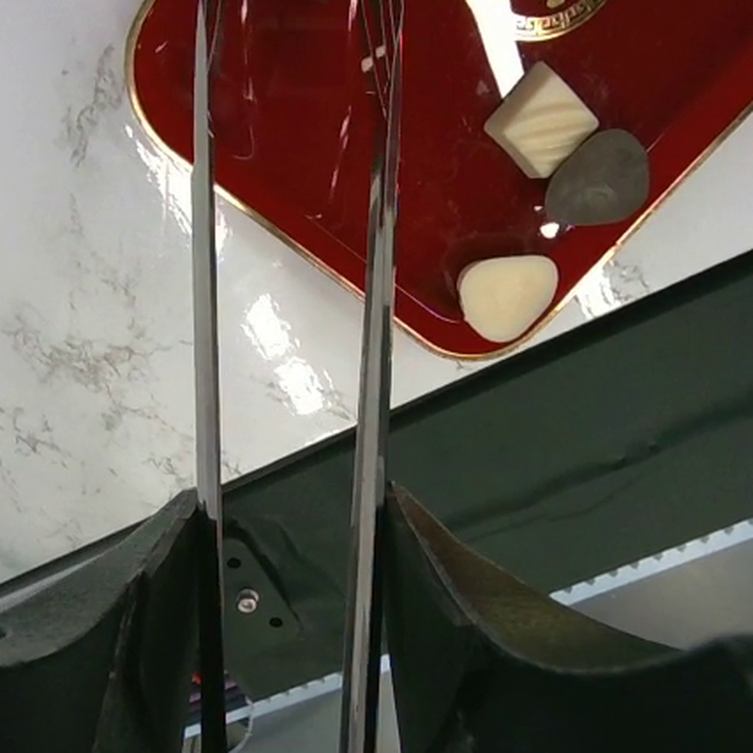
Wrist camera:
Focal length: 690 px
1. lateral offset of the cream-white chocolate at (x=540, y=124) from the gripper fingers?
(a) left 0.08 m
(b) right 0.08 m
b
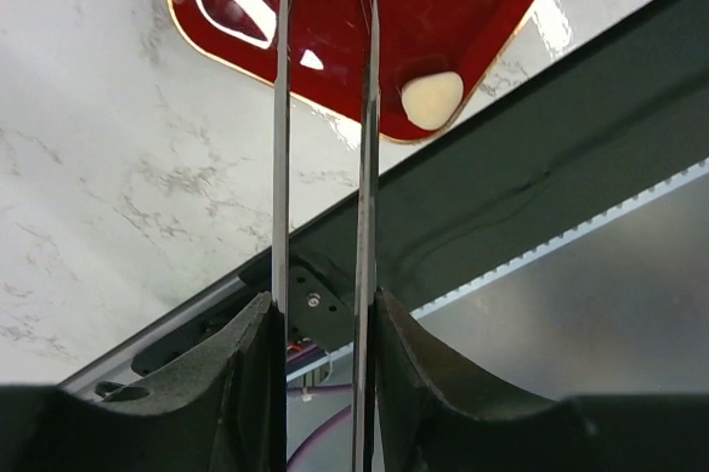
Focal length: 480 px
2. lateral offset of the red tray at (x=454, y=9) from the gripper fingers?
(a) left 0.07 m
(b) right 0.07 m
b
